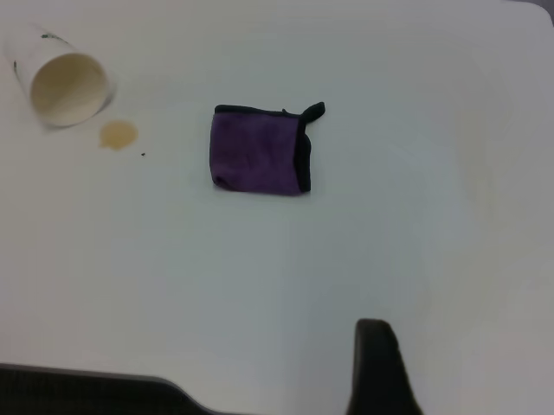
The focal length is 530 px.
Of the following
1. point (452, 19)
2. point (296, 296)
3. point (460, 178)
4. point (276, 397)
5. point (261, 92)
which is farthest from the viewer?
point (452, 19)

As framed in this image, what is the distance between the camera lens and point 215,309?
50.1cm

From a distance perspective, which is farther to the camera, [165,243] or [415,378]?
[165,243]

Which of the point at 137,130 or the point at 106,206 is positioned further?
the point at 137,130

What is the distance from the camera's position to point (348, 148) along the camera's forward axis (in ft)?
1.976

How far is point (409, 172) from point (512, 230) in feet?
0.395

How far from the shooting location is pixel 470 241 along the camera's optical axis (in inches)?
21.43

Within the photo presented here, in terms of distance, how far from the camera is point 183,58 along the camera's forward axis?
66.9 cm

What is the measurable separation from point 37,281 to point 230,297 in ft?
0.610

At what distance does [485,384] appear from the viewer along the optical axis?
1.543 ft

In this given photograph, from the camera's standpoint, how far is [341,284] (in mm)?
516

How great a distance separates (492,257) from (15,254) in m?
0.476

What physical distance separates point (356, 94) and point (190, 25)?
241 mm

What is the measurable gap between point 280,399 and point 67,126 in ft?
1.264

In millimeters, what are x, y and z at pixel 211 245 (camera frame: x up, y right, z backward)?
(-35, -62, -534)

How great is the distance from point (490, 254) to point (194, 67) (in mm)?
409

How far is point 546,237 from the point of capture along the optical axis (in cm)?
54.9

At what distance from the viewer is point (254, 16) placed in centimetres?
71.2

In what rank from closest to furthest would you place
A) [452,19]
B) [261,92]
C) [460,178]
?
[460,178], [261,92], [452,19]

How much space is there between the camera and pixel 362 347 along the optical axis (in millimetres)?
110

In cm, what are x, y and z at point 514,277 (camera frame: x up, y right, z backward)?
(-6.4, 23.9, -52.5)

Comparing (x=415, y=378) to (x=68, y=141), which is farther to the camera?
(x=68, y=141)

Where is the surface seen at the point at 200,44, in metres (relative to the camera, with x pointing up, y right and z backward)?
(0.216, -0.093, -0.682)
